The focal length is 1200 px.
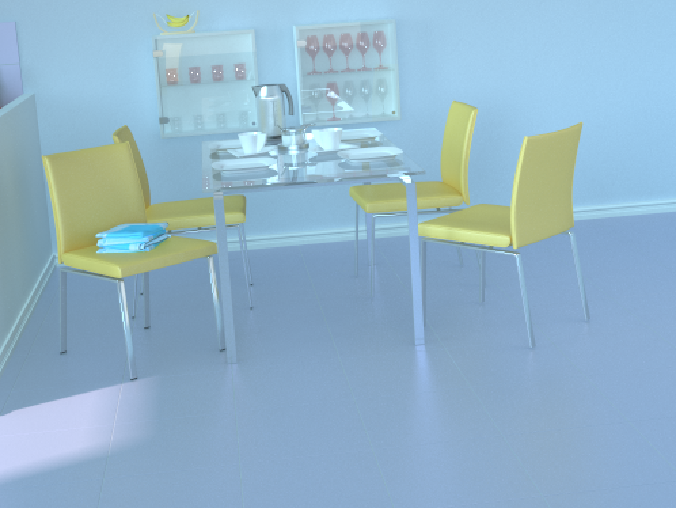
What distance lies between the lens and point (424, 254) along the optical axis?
4.17 metres

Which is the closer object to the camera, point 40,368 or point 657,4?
point 40,368

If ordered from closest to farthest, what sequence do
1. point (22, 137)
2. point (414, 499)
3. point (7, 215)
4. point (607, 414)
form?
1. point (414, 499)
2. point (607, 414)
3. point (7, 215)
4. point (22, 137)

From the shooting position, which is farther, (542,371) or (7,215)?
(7,215)

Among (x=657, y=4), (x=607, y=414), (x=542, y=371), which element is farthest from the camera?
(x=657, y=4)

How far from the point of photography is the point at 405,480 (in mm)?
3028

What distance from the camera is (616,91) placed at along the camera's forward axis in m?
5.67

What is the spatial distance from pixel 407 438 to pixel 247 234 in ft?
8.16

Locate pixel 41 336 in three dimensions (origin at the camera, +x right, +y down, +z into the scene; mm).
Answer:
(-1093, 301, 4472)

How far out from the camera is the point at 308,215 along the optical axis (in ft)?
18.5

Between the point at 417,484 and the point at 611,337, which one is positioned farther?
the point at 611,337

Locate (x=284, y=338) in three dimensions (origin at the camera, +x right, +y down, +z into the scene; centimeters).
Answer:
(-19, 30, 424)

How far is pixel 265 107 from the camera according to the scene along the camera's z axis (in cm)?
485

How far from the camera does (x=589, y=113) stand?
224 inches

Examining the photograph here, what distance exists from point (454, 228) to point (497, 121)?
1720 millimetres

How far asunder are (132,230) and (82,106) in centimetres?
155

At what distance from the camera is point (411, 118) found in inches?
220

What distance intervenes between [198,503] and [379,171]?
1.41 m

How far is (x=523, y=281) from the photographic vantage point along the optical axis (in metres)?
3.93

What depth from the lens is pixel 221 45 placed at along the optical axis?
5263 mm

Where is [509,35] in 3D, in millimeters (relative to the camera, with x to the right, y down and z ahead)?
(800, -1015, 5555)

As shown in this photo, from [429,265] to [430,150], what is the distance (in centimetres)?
75

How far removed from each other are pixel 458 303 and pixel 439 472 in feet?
4.99
